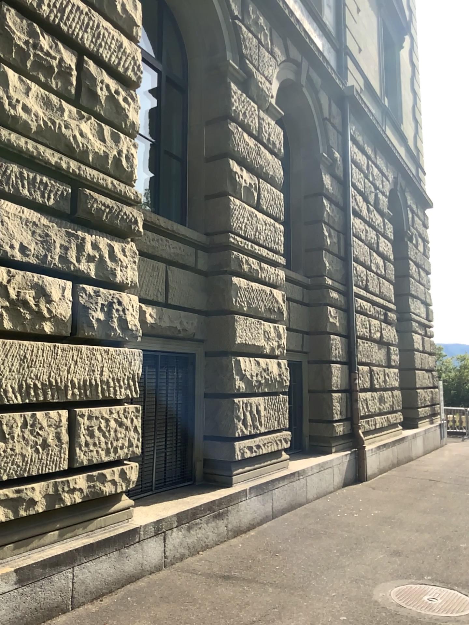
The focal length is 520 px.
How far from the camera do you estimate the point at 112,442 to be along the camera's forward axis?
14.5 feet

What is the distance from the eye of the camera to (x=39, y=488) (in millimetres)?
3754

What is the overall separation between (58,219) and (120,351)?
4.08ft

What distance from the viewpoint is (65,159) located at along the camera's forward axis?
4.32 m

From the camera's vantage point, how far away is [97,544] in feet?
13.1

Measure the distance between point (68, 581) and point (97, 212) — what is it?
9.63 feet

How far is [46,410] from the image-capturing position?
3.85 meters

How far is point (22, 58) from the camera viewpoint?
13.2ft

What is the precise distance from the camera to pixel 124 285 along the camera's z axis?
4.80 metres

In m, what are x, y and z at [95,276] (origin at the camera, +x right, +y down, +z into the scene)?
(-1.19, -0.26, 4.45)

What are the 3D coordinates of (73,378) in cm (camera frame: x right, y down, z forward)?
(-127, 57, 409)

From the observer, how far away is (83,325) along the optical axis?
4.24 metres

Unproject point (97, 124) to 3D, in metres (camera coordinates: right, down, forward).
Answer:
(-1.24, -1.66, 4.74)

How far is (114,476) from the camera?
442 cm
